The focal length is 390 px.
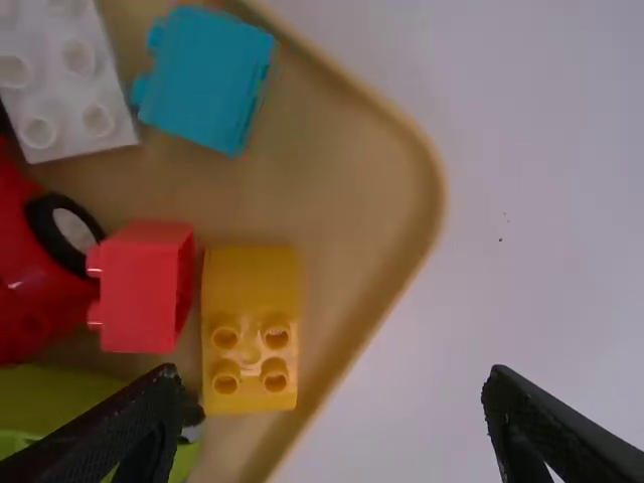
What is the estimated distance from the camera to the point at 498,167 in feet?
0.498

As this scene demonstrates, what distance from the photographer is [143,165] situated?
13.0cm

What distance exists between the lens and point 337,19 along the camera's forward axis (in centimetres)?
13.0

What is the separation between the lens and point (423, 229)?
14.9cm

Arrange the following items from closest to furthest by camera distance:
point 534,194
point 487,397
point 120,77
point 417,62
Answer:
1. point 487,397
2. point 120,77
3. point 417,62
4. point 534,194

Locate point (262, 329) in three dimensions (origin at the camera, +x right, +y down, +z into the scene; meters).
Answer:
(-0.022, 0.027, 0.127)

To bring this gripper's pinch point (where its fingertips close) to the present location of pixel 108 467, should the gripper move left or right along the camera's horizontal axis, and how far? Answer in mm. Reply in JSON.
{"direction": "left", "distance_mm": 38}

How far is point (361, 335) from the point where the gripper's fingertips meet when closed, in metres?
0.061

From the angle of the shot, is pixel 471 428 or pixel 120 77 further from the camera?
pixel 471 428

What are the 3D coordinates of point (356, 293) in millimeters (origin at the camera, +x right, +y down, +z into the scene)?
(10, 19, 154)

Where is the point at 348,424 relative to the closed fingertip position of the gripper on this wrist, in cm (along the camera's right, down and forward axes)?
(0.7, 4.3, 7.4)

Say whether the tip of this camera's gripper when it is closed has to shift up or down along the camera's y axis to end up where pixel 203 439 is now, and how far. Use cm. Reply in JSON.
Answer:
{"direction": "down", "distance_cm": 4.4}

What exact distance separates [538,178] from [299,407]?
0.439 ft

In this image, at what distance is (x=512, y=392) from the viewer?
8.1 centimetres

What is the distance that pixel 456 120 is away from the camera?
5.69 inches

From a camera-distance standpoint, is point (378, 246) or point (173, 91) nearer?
point (173, 91)

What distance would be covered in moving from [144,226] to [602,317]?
19.5 cm

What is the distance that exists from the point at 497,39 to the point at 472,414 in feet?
0.513

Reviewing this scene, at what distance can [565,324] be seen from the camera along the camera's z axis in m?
0.175

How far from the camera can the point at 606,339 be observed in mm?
181

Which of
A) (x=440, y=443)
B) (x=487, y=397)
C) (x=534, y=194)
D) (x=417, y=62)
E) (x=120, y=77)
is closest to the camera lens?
(x=487, y=397)

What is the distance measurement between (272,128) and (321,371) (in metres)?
0.096

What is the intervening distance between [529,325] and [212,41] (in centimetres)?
16.4

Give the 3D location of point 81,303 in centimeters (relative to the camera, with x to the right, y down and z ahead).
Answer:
(-7.3, 1.7, 11.5)

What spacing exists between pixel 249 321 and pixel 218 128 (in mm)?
61

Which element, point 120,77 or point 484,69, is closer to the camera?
point 120,77

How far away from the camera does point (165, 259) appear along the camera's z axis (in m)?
0.108
